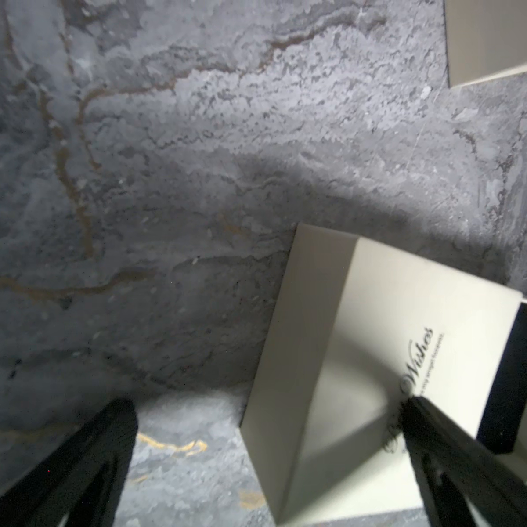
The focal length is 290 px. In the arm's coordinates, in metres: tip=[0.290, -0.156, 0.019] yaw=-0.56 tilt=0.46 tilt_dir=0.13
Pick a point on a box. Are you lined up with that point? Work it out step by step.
Box: at (387, 326)
Where the gripper would land: (269, 415)
Gap right in the picture ≈ 0.025 m
Gap up in the picture ≈ 0.034 m
Picture right, in the arm's axes = (cos(yaw), sin(yaw)) = (cos(-0.56), sin(-0.56)) = (0.847, -0.531)
Picture up, in the arm's axes = (-sin(yaw), cos(yaw)) = (0.531, 0.847)
Move = gap right × picture right + gap up × picture up = 0.025 × (0.847, -0.531) + 0.034 × (0.531, 0.847) = (0.039, 0.016) m
Target = tip + move = (0.290, -0.156) + (0.039, 0.016) = (0.329, -0.140) m
Length of the move = √(0.039² + 0.016²) = 0.042 m
Lined up (within 0.02 m)? 0.042 ≥ 0.02, so no
